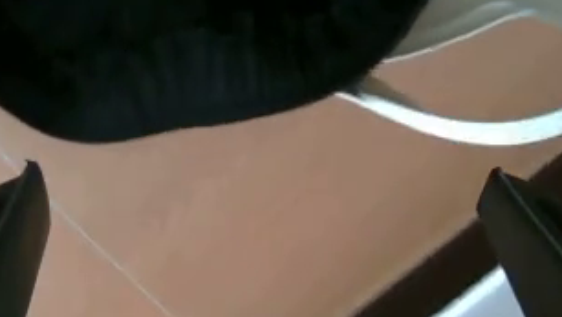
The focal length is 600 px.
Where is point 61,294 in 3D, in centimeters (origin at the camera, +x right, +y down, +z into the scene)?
(-25.4, 15.7, 65.2)

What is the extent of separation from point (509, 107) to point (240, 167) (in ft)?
1.076

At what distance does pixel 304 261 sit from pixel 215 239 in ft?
0.397

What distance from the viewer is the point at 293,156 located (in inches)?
26.94

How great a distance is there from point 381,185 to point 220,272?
0.221 metres

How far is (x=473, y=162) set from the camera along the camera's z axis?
2.488ft

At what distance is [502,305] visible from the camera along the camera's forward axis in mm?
735

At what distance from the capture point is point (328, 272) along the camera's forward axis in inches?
29.40

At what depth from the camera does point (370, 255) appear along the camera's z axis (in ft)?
2.473

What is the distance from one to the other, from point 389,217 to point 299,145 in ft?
0.509

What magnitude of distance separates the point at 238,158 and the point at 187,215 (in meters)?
0.087

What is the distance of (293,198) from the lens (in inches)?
27.64

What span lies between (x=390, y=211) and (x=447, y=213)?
7.9 centimetres

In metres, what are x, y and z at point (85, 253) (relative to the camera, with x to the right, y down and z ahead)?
(-0.222, 0.108, 0.646)

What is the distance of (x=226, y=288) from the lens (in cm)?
71.7

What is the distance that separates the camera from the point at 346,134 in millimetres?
694

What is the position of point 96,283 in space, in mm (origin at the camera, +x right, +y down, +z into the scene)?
(-215, 145, 662)

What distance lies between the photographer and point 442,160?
0.741m
